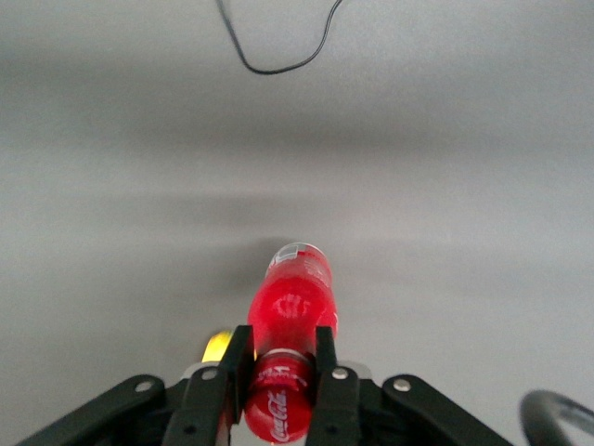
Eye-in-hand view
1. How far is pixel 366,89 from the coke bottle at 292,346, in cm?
29.9
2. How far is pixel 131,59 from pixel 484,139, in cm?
37.7
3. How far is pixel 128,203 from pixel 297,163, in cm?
19.3
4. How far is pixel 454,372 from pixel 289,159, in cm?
31.9
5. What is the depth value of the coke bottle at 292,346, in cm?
14.4
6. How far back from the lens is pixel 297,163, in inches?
15.1
